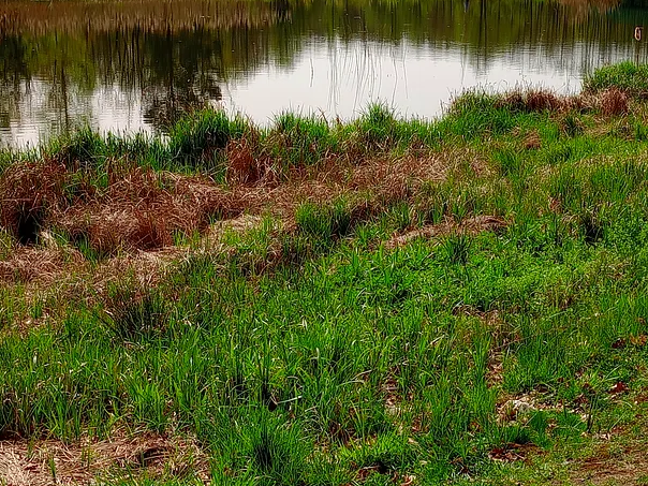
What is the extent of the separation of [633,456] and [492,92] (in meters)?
14.7

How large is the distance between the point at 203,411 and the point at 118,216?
17.1ft

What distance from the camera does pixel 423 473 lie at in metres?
5.86

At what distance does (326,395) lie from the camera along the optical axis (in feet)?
21.8

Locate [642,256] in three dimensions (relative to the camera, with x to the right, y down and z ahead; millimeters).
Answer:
(3098, 134, 8966)

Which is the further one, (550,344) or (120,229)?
(120,229)

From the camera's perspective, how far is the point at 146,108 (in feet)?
67.2

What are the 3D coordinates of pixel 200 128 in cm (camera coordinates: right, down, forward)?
(-190, -177, 1454)

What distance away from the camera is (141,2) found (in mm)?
45134

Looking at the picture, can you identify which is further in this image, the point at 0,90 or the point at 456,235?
the point at 0,90

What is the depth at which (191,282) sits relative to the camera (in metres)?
8.98

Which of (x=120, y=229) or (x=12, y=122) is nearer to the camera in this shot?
(x=120, y=229)

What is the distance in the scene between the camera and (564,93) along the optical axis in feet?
65.1

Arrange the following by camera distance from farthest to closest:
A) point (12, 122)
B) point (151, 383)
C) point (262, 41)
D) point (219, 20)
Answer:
point (219, 20) > point (262, 41) > point (12, 122) > point (151, 383)

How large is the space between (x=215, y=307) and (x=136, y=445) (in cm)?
236

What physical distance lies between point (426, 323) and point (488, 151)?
6.67 meters

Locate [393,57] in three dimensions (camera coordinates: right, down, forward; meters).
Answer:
(2.11, -5.61, 28.15)

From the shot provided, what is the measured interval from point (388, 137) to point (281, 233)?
5228 mm

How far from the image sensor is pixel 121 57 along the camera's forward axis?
2772 cm

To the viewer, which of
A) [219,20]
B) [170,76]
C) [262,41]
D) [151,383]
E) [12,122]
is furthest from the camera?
[219,20]

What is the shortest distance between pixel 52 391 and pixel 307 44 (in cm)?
2579

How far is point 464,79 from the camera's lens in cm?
2396

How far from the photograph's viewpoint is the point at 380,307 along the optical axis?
8405 millimetres
